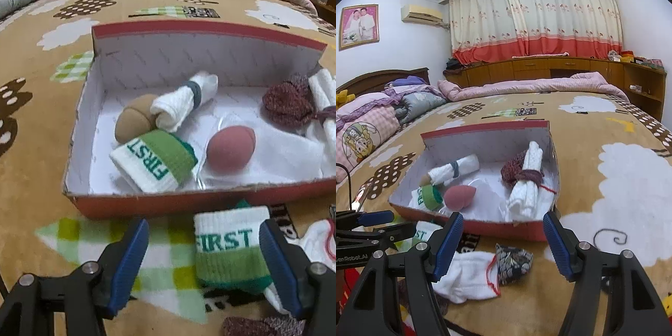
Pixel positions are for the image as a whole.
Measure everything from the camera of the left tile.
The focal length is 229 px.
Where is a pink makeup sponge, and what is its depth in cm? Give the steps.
Pixel: (230, 148)
Endpoints: (230, 125), (230, 174)
Apparent span = 174 - 125 = 49 px
Physical span ~ 4.2 cm
Distance = focal length * physical span / apparent span = 229 * 4.2 / 49 = 19.6 cm
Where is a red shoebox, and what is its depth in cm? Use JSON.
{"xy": [219, 198], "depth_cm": 15.8}
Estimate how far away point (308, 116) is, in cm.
22.5
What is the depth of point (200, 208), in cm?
17.4
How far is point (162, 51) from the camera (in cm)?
22.6
